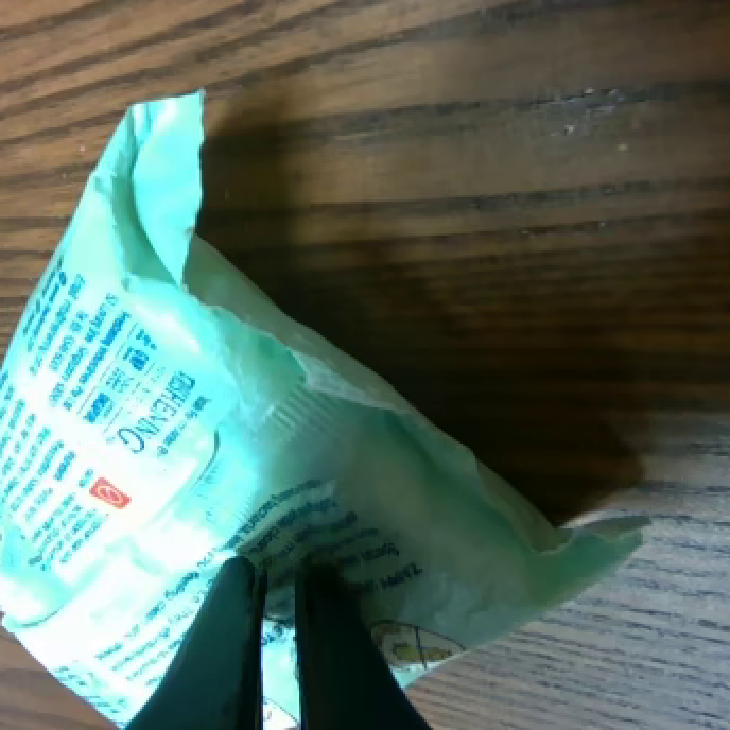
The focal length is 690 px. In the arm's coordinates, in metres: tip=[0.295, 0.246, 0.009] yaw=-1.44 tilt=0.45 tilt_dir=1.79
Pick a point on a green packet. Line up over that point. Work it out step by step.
Green packet: pixel (189, 440)
Going straight down, the gripper lands at: (302, 597)
Gap right in the image ~ -0.014 m
Gap up in the image ~ 0.024 m
Image right, in the arm's axes = (cos(yaw), sin(yaw)) = (cos(-1.44), sin(-1.44)) = (0.130, -0.991)
Image up, in the arm's axes = (-sin(yaw), cos(yaw)) = (0.991, 0.130)
Move = gap right * image right + gap up * image up = -0.014 * (0.130, -0.991) + 0.024 * (0.991, 0.130) = (0.022, 0.017) m
New position = tip + move = (0.295, 0.246) + (0.022, 0.017) = (0.317, 0.263) m
Length of the move = sqrt(0.022**2 + 0.017**2) = 0.028 m
Lined up already (within 0.02 m)? 0.028 >= 0.02, so no
